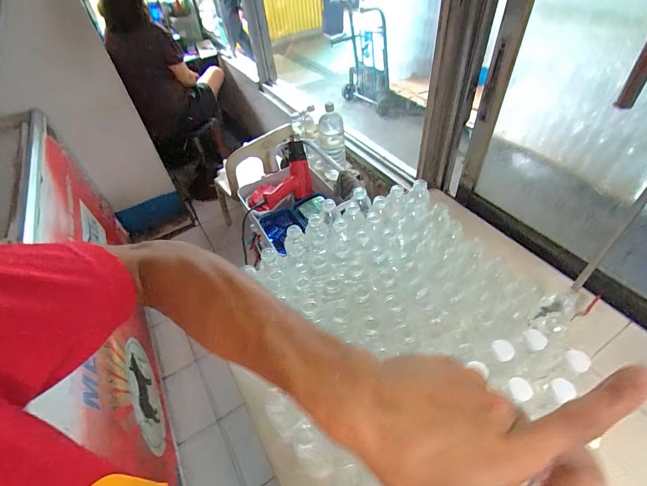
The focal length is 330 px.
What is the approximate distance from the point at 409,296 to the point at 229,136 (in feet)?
6.75

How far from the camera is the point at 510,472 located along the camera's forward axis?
174 millimetres

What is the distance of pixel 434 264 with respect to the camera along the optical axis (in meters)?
0.66

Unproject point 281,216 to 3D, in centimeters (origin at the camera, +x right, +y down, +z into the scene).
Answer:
(-14.7, -9.3, 115.3)

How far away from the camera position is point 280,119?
190.4 centimetres

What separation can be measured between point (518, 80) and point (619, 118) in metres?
0.66

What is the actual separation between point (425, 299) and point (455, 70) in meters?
0.61

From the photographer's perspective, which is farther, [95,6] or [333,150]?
[95,6]

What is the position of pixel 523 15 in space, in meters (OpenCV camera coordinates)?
(0.407, -0.464, 0.675)

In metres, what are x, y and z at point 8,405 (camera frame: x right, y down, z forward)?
(-0.192, 0.099, 0.202)

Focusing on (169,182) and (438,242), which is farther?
(169,182)

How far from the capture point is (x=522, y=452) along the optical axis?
0.577 ft

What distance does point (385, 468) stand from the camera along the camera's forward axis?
18.6 centimetres

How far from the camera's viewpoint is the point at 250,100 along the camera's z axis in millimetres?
1967

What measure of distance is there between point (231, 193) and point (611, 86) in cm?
233.1

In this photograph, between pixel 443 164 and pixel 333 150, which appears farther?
pixel 333 150

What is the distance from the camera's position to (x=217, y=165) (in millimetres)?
2397

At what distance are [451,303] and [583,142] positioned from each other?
219.8 cm

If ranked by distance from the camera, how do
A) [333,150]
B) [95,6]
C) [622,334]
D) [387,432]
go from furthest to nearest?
[95,6]
[333,150]
[622,334]
[387,432]

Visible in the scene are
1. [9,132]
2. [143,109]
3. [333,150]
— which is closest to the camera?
[333,150]

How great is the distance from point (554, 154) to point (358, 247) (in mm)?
2273

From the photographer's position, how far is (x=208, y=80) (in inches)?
80.39

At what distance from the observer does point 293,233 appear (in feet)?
2.46
